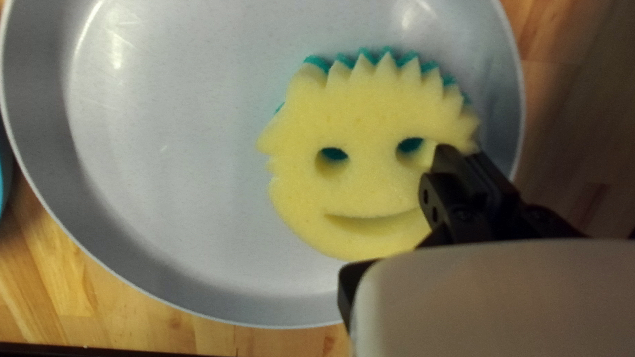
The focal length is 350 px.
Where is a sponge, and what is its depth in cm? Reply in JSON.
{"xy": [360, 189], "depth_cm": 16.0}
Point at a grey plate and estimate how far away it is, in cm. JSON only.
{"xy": [165, 172], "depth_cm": 20.4}
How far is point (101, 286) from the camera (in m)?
0.26
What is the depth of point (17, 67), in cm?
15.7
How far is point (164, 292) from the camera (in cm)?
23.0
